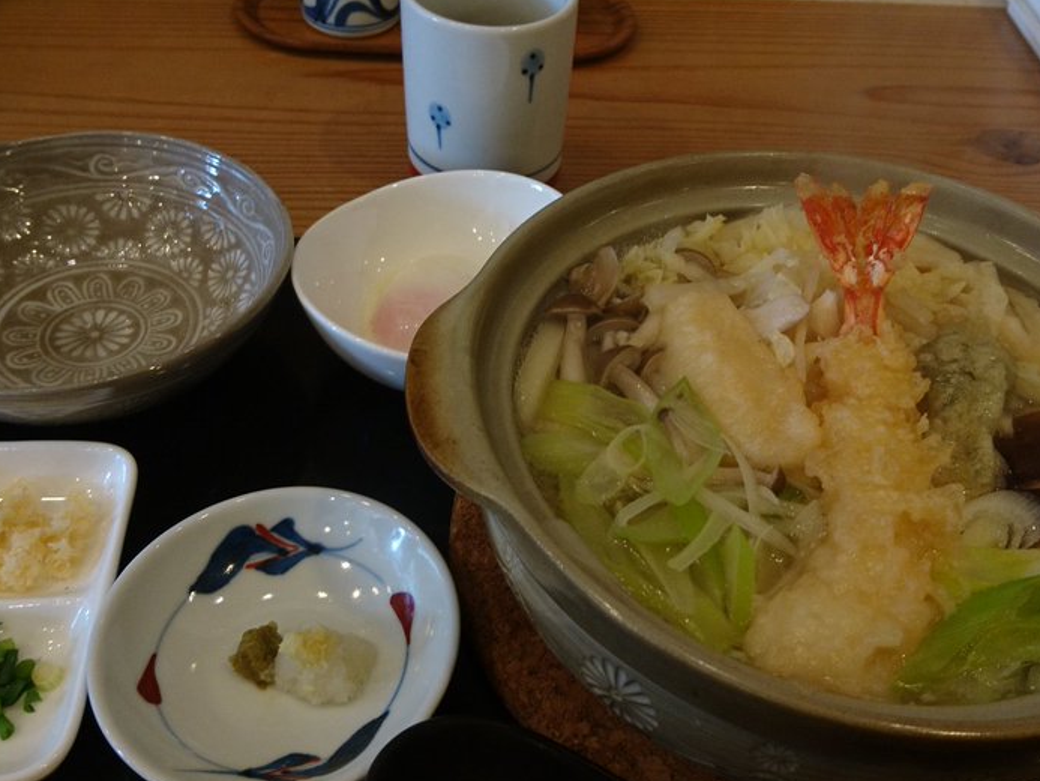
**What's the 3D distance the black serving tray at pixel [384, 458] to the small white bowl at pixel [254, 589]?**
2.2 inches

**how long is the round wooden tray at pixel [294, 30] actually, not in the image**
7.1 inches

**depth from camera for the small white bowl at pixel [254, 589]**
12.7 inches

